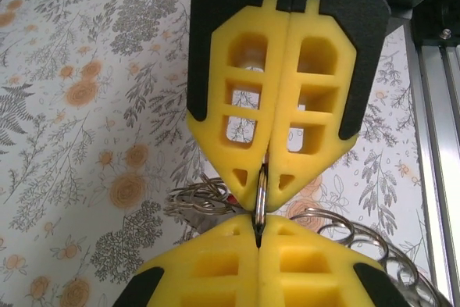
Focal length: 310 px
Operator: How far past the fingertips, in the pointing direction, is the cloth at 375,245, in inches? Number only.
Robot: 5.3
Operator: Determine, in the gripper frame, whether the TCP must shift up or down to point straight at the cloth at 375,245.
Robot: down
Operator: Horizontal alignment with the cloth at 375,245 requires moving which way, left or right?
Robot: right
